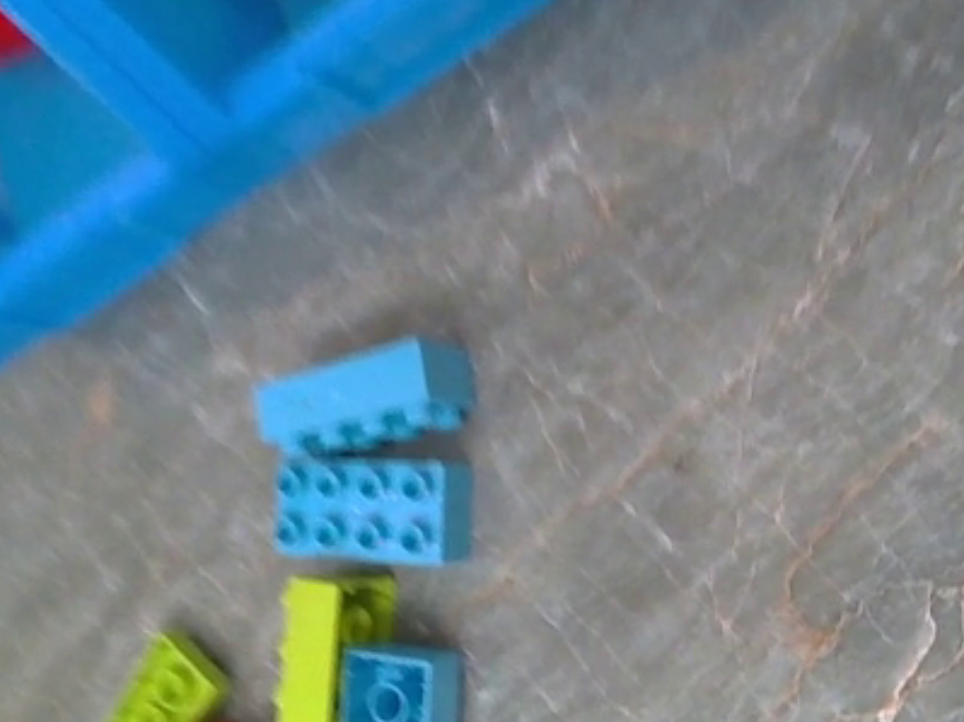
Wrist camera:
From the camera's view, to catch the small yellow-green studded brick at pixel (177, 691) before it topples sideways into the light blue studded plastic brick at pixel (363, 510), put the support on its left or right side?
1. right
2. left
1.
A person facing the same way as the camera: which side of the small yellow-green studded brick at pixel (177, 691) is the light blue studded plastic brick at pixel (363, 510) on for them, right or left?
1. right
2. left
1.
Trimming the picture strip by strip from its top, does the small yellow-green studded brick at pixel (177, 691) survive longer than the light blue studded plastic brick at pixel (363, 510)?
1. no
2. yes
2.
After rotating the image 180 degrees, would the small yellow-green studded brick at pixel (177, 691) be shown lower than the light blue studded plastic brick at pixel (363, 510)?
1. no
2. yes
1.
